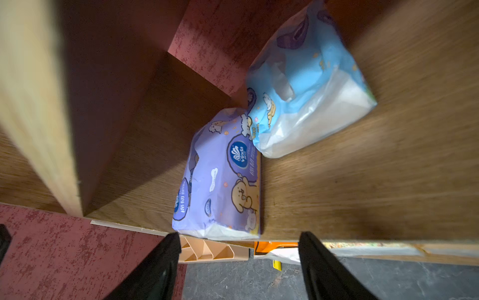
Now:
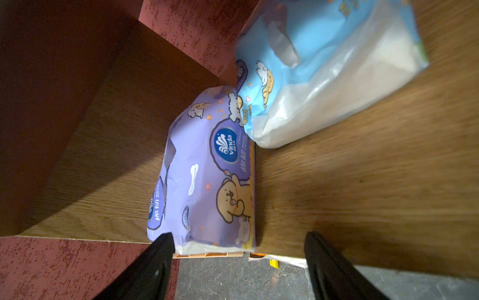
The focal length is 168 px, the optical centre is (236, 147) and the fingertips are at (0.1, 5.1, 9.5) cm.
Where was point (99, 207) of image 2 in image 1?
[137, 200]
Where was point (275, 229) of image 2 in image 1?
[275, 220]
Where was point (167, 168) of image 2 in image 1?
[191, 171]
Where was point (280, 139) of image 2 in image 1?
[279, 151]
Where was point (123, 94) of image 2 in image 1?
[155, 112]
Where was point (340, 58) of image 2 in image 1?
[315, 100]
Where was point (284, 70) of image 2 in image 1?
[281, 103]
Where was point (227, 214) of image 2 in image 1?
[239, 206]
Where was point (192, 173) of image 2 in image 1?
[212, 175]
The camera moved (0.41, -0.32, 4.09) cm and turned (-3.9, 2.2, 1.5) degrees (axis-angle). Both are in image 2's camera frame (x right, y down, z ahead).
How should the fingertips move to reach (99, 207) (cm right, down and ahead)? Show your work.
Match in image 1: (137, 200)
Lens distortion: small
Without the rotation = (137, 200) rotated by (3.9, -2.2, -1.5) degrees = (131, 191)
Disparity in x = 131 - 99 = 32 px
Pixels from centre = 131 - 236 = -105 px
Depth = (focal length * move right - pixels from centre * move ahead) / disparity = (168 * 0.41 - (-105) * 4.09) / 32 = (68.88 - (-429.45)) / 32 = 498.33 / 32 = 15.6 cm
Right of the camera: about -12.7 cm
Down from the camera: about 5.2 cm
From the fingertips = (right, down, depth) - fingertips = (-12.7, 5.2, 15.6) - (0.1, 5.1, 9.5) = (-12.8, 0.1, 6.1) cm
Would the fingertips close on that exact spot? no
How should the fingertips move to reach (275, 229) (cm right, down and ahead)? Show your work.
Match in image 1: (275, 220)
Lens distortion: small
Without the rotation = (275, 220) rotated by (3.9, -2.2, -1.5) degrees = (269, 205)
Disparity in y = 205 - 229 = -24 px
Pixels from centre = 205 - 147 = 58 px
Depth = (focal length * move down - pixels from centre * move ahead) / disparity = (168 * (-0.32) - 58 * 4.09) / (-24) = (-53.76 - 237.22) / (-24) = -290.98 / (-24) = 12.1 cm
Right of the camera: about 2.8 cm
Down from the camera: about 5.5 cm
From the fingertips = (right, down, depth) - fingertips = (2.8, 5.5, 12.1) - (0.1, 5.1, 9.5) = (2.7, 0.4, 2.6) cm
Would the fingertips close on that exact spot? no
